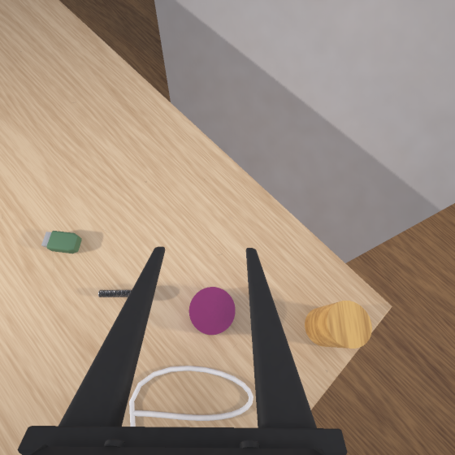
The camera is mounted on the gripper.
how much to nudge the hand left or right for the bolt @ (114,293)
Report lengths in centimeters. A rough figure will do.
left: 13
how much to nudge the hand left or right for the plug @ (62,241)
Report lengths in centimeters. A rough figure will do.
left: 21
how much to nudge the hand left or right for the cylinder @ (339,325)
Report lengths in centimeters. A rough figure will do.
right: 13
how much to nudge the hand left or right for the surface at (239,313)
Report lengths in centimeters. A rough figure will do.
right: 3
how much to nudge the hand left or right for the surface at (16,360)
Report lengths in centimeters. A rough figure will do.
left: 24
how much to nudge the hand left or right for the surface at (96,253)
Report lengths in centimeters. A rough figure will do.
left: 17
